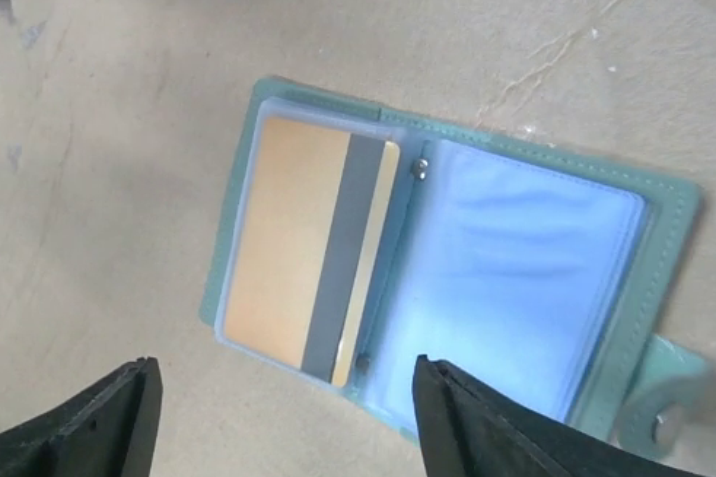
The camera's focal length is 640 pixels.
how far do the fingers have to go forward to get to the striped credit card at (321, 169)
9.0 centimeters

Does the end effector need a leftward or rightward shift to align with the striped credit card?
right

